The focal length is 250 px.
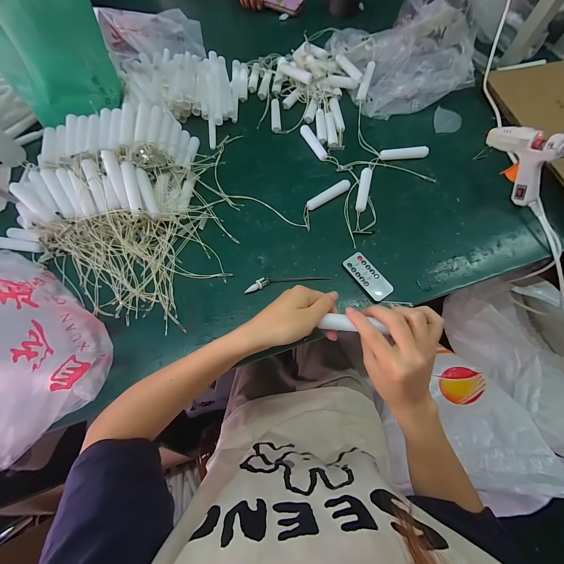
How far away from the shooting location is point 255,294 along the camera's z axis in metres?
0.407

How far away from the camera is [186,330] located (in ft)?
1.280

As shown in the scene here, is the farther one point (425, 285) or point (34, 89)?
point (34, 89)

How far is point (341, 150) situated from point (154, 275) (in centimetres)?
42.9

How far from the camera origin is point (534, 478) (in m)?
0.394

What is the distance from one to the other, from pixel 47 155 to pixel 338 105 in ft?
1.872

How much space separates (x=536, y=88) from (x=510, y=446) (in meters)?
0.712

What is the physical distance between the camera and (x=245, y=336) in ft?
0.876

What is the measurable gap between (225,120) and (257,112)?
3.01 inches

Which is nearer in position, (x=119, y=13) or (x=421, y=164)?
(x=421, y=164)

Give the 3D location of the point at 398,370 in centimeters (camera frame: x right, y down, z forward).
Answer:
(11.2, 8.6, 24.6)

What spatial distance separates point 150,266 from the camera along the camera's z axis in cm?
42.5

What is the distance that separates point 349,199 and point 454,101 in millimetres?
354

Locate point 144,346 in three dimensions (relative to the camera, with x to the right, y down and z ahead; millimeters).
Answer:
(-209, 98, 387)

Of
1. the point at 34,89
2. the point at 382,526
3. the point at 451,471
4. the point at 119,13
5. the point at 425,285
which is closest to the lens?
the point at 382,526

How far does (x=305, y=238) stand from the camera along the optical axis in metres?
0.442

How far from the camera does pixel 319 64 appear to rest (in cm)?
56.5

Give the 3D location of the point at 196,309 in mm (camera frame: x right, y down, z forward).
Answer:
(-136, 44, 404)

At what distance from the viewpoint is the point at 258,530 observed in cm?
21.8

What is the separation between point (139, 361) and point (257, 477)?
9.13 inches

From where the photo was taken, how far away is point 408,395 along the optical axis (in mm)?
265

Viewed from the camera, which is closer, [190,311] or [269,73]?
[190,311]

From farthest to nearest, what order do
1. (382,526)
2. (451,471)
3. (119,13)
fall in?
1. (119,13)
2. (451,471)
3. (382,526)
